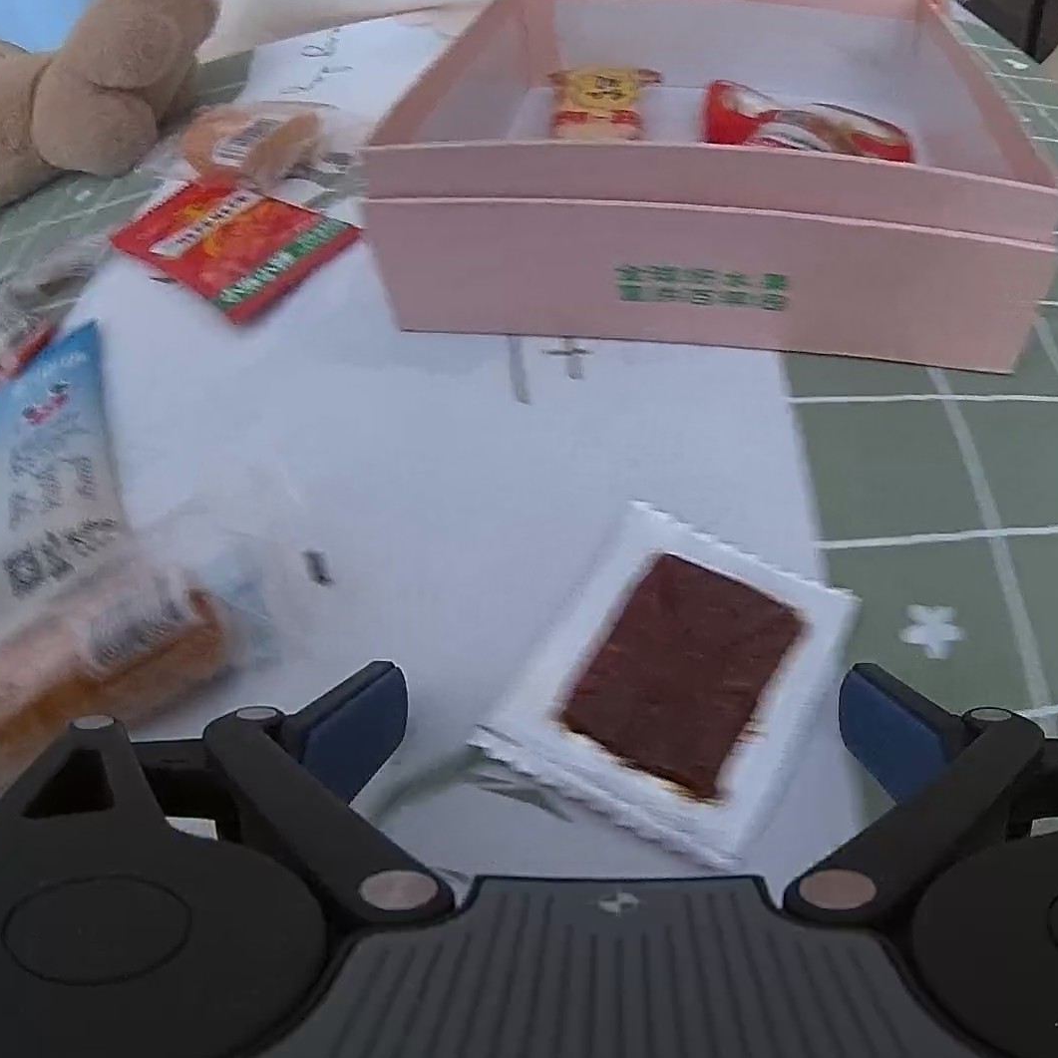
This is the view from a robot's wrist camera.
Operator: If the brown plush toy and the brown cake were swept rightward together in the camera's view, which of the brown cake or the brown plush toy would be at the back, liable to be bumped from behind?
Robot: the brown plush toy
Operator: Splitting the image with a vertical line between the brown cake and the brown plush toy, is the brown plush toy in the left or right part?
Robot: left
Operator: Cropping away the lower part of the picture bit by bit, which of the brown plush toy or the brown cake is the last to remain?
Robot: the brown plush toy
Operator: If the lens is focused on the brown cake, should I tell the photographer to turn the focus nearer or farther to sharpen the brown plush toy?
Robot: farther
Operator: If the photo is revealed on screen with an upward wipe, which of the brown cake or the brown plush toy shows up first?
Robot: the brown cake
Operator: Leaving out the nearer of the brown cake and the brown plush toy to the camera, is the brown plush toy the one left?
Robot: yes
